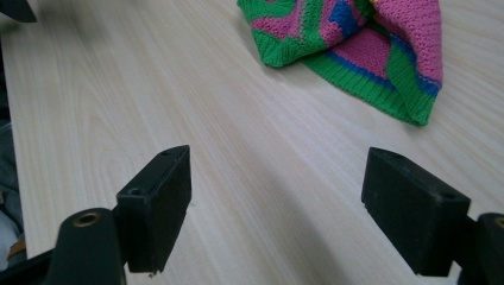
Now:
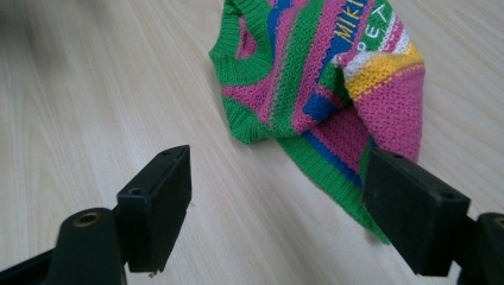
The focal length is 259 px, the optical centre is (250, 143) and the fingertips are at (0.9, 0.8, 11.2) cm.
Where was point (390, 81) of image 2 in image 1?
out of view
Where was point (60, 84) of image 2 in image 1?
[103, 51]
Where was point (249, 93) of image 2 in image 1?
[277, 23]
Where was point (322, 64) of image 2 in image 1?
out of view
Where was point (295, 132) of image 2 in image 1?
[324, 41]
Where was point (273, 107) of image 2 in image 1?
[302, 22]
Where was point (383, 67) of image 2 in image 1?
out of view
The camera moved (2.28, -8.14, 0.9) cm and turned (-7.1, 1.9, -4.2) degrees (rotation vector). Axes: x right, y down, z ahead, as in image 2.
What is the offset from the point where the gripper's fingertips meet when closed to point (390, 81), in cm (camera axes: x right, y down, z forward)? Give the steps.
In image 1: out of view, so can't triangulate
Depth by eye: about 13.9 cm
Right of the camera = (x - centre x) * depth / focal length = (390 - 250) * 13.9 / 259 = 7.5 cm
Down from the camera = (y - centre y) * depth / focal length = (81 - 143) * 13.9 / 259 = -3.3 cm
From the fingertips = (right, down, depth) - fingertips = (7.5, -3.3, 13.9) - (0.9, 0.8, 11.2) = (6.6, -4.1, 2.7) cm
Between the fingers? no
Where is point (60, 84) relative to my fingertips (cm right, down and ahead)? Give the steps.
In image 1: (103, 51)
Lens distortion: small
With the camera's turn undone = (103, 51) rotated by (7.1, -1.9, 4.2) degrees = (91, -1)
Parallax in y = -1 - 84 = -85 px
Pixels from centre = -1 - 143 = -144 px
Depth = (focal length * move down - pixels from centre * move ahead) / parallax = (259 * (-8.14) - (-144) * 0.9) / (-85) = (-2108.26 - (-129.6)) / (-85) = -1978.66 / (-85) = 23.3 cm
Right of the camera: about -17.4 cm
Down from the camera: about -5.3 cm
From the fingertips = (right, down, depth) - fingertips = (-17.4, -5.3, 23.3) - (0.9, 0.8, 11.2) = (-18.3, -6.1, 12.1) cm
Between the fingers? no
